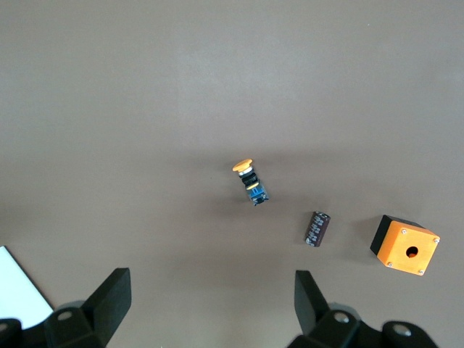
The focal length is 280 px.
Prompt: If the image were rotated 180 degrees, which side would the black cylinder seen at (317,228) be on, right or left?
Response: left

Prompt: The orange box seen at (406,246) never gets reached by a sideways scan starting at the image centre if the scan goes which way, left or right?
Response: left

